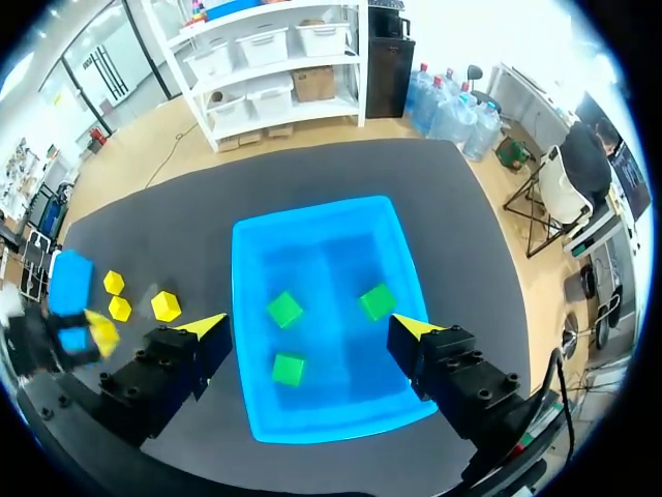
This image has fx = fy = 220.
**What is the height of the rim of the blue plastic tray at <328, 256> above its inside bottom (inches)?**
2.7 inches

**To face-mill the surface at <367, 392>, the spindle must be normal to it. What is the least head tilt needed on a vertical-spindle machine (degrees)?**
2°

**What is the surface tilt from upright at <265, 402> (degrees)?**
2°

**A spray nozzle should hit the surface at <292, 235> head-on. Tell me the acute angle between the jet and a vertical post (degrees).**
90°

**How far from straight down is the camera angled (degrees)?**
22°

